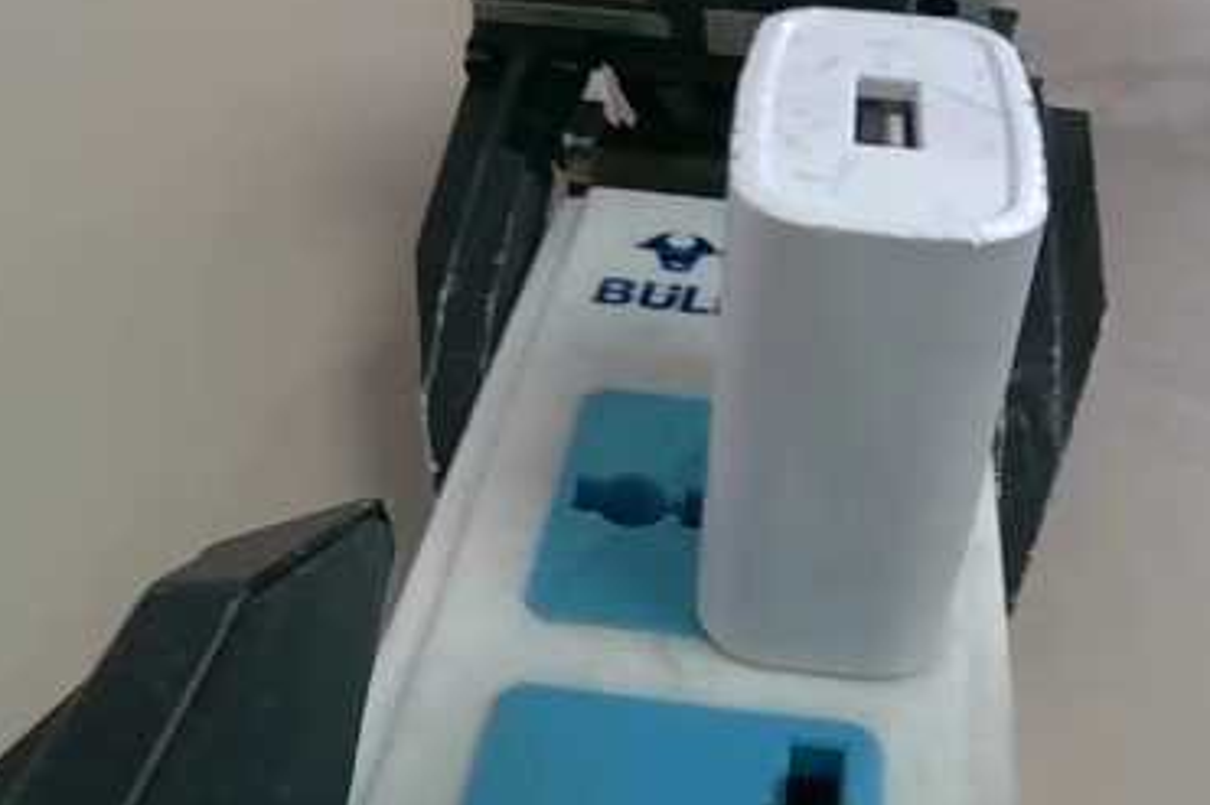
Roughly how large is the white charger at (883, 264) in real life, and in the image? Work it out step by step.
Actual size: about 6.3 cm
Endpoints: (852, 677), (902, 14)
Size in pixels = sqrt((902 - 852)^2 + (677 - 14)^2) = 665 px
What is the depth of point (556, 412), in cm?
15.2
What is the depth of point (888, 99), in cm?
11.5
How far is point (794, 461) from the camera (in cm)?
11.1
